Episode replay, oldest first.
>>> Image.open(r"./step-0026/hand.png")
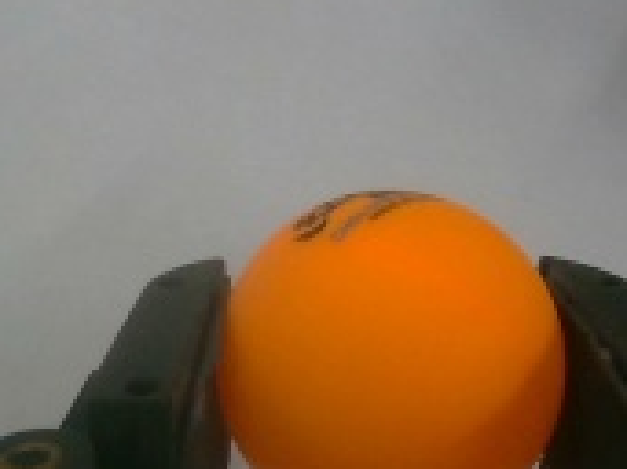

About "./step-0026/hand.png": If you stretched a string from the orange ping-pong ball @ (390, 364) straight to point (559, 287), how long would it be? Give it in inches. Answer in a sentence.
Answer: The distance is about 1.0 inches.
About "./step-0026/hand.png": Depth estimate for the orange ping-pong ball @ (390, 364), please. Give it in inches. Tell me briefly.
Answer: About 2.8 inches from the camera.
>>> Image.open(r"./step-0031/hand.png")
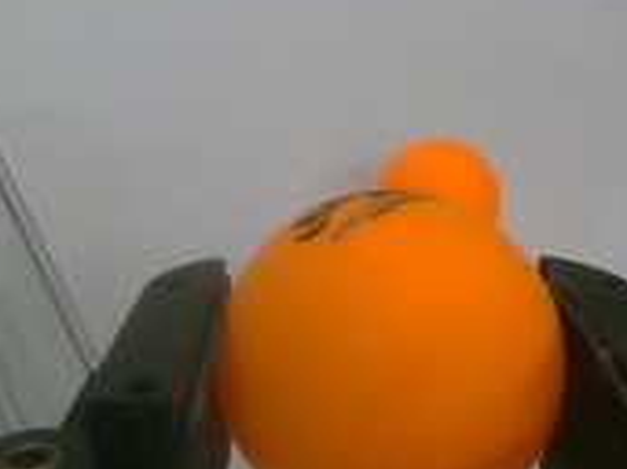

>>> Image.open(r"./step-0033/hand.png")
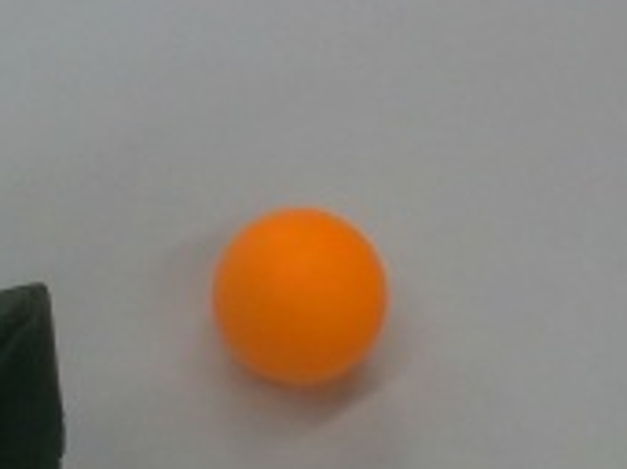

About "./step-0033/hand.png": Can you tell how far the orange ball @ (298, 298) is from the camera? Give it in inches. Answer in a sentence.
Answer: The orange ball @ (298, 298) sits about 6.6 inches away.
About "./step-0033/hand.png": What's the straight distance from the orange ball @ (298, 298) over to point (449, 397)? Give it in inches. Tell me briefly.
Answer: ~2.1 inches
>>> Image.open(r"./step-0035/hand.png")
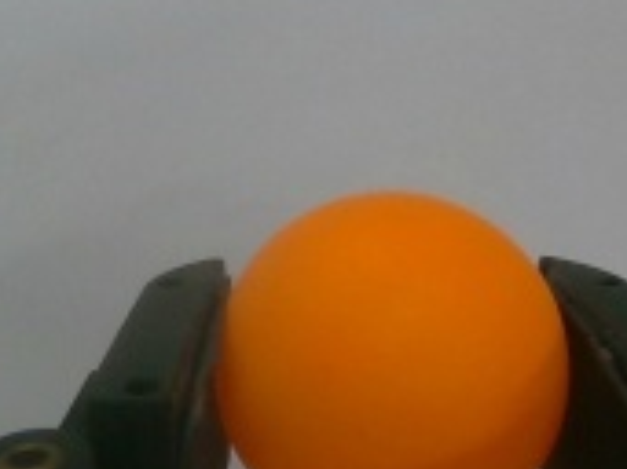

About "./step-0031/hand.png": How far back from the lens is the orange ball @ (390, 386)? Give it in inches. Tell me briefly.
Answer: 2.8 inches or so.
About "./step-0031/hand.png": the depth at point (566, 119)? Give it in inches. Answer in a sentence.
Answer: The camera is 13.3 inches from point (566, 119).
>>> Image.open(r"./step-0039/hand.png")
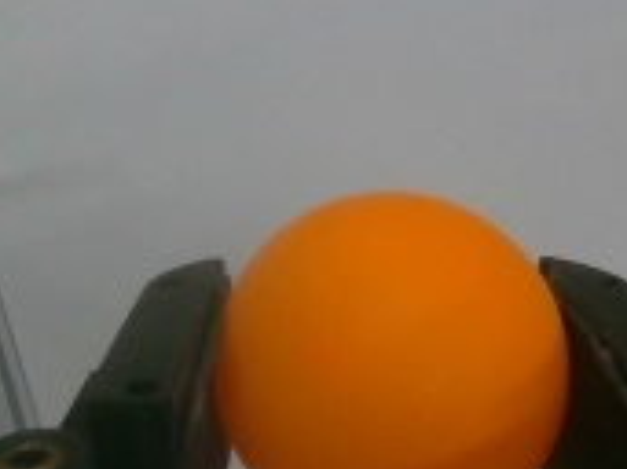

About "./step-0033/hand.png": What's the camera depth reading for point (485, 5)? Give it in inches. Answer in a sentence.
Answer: It's about 11.8 inches away.
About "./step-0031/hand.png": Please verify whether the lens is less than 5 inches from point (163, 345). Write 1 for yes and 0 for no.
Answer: 1
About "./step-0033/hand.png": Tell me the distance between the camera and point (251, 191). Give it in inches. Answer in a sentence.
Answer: The camera is 8.8 inches from point (251, 191).
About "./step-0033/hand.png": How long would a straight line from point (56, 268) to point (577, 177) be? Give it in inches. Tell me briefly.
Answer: 6.3 inches or so.
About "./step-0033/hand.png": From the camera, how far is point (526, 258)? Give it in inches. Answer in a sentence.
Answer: Its depth is about 9.0 inches.
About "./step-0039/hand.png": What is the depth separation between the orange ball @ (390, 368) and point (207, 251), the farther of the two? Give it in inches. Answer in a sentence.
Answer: My estimate is 6.3 inches.
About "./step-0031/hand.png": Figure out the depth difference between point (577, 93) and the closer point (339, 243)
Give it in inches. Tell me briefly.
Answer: Roughly 10.7 inches farther from the camera.
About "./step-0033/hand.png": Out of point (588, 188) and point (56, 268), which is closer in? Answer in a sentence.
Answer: Point (56, 268) is nearer the lens.
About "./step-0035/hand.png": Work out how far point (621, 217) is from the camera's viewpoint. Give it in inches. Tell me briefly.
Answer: Close to 8.0 inches.
